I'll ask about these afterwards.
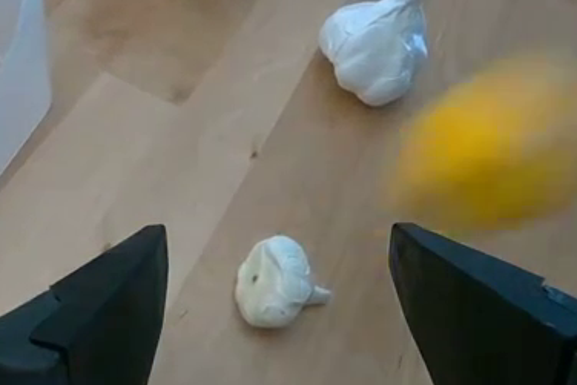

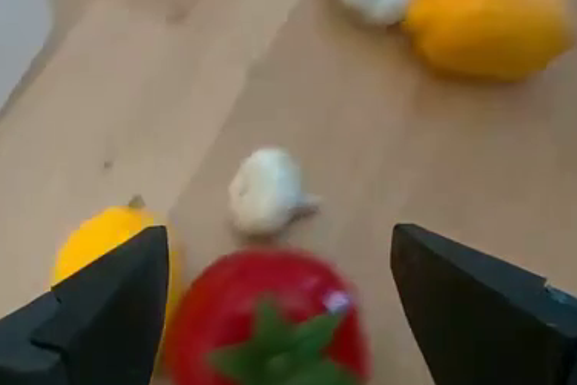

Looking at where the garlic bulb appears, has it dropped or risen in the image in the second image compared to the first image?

risen

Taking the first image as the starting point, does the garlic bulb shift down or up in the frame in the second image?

up

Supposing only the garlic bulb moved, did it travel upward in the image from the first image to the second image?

yes

